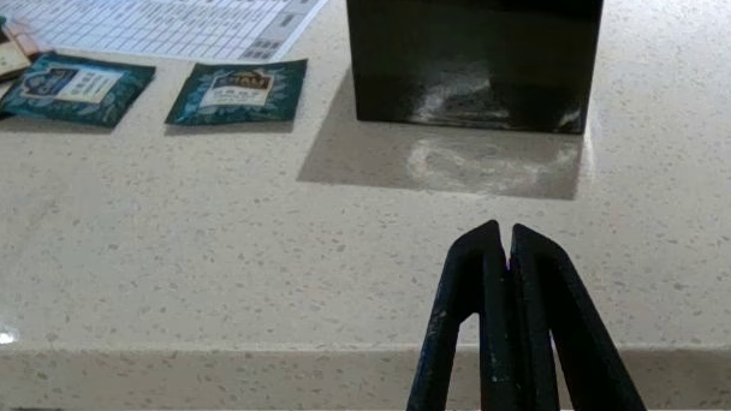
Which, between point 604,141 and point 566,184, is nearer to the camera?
point 566,184

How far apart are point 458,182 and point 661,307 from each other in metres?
0.132

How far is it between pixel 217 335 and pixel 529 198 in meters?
0.174

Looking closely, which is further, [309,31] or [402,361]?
[309,31]

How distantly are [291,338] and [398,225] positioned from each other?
9.0 centimetres

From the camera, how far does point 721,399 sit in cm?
32.2

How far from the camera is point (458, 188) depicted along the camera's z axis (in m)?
0.414

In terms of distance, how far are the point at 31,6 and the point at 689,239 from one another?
1.735 feet

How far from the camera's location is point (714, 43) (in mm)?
541

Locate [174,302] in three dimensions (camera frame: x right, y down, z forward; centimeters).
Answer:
(-8.4, 4.4, 35.3)

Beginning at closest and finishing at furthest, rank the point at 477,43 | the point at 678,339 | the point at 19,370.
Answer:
the point at 678,339, the point at 19,370, the point at 477,43

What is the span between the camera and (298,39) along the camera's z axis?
1.885 ft

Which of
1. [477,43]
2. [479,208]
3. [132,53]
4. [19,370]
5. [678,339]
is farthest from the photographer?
[132,53]

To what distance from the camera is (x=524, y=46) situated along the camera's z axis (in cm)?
42.5

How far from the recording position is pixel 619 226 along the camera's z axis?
381mm

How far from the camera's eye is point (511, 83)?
44.0 centimetres

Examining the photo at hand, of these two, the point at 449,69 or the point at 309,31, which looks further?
the point at 309,31

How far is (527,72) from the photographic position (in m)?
0.434

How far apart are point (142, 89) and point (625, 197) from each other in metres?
0.310

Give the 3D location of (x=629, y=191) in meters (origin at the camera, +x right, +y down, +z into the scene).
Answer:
(0.138, -0.007, 0.403)

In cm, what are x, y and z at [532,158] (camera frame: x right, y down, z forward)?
(9.3, -2.6, 43.4)

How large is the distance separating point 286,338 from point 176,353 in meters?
0.046

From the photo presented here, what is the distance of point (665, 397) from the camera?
0.323 m
